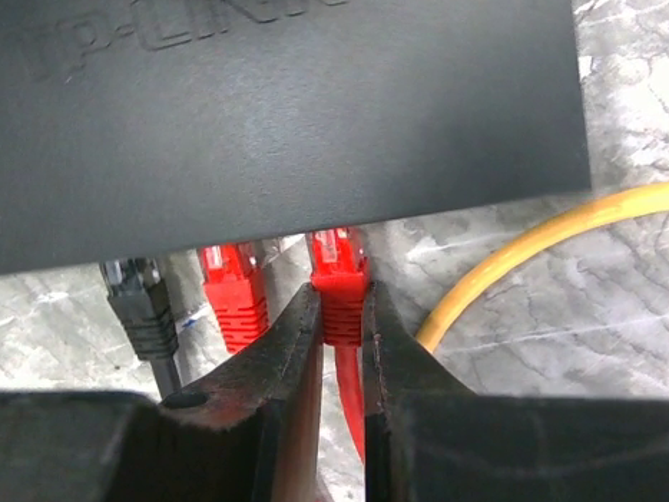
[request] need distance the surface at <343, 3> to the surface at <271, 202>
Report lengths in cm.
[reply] Approx. 4.3 cm
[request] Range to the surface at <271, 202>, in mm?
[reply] Approx. 121 mm
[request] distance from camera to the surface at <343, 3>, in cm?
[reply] Approx. 10.3 cm
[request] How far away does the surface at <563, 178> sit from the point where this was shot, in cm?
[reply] Approx. 10.7 cm
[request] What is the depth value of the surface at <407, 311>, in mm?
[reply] Approx. 151 mm
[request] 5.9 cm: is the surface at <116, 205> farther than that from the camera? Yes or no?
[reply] Yes
